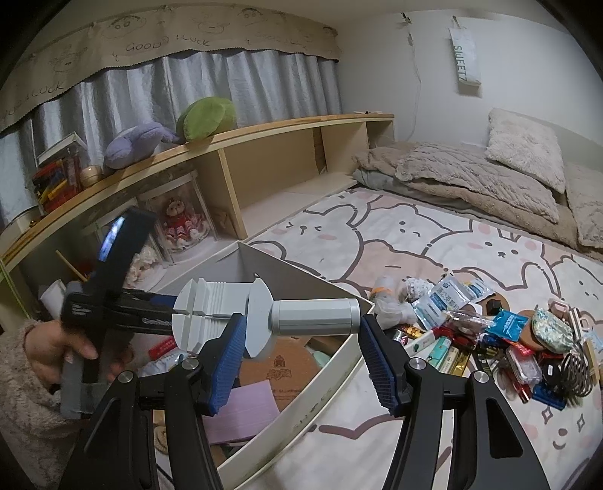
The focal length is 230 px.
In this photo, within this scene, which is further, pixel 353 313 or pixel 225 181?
pixel 225 181

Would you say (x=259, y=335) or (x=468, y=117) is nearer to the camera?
(x=259, y=335)

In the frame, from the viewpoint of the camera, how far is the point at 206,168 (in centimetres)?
52.3

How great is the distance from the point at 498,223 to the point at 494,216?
0.112 ft

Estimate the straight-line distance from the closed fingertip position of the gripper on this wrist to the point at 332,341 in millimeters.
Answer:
201

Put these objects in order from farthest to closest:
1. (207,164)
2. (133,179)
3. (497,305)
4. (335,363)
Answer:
(207,164) > (133,179) > (497,305) > (335,363)

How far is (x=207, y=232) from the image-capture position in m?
0.603

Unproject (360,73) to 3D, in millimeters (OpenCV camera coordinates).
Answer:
(326, -1060, 987)

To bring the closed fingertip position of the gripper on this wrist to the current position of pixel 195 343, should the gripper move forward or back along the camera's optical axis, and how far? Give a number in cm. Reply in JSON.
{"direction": "back", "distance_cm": 1.9}

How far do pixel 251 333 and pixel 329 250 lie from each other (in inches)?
17.97

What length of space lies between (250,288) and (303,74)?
3.915 feet

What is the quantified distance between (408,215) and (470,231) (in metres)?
0.204

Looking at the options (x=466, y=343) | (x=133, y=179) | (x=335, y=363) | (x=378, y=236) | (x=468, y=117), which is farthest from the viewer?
(x=468, y=117)

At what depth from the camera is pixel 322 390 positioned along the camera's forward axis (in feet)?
0.672

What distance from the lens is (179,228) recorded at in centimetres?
56.2

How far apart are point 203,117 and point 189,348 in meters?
0.471

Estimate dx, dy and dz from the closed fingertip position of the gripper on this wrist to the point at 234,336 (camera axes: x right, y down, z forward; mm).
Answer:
(-32, -2, -33)

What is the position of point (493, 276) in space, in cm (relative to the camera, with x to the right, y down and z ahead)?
(42.9, 3.9, 39.6)

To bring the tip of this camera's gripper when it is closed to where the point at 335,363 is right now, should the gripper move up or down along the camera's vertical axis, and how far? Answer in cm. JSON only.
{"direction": "down", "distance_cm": 6.3}

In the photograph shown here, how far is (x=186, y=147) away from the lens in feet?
1.338

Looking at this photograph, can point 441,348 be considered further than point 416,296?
No

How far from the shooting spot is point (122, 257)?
13.8 centimetres

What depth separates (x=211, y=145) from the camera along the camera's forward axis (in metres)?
0.450

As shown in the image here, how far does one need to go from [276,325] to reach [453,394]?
3.40 inches

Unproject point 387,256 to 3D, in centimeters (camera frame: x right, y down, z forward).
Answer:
(19.5, -0.6, 52.1)

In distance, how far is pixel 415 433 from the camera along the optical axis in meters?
0.044

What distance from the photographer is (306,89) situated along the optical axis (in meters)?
0.928
